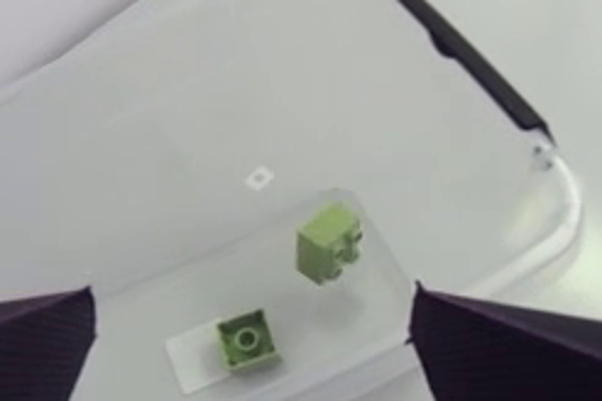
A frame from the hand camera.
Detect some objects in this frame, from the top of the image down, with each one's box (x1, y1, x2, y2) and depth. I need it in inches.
1. green toy block: [296, 203, 362, 284]; 12.2 in
2. green toy block: [218, 311, 281, 374]; 12.8 in

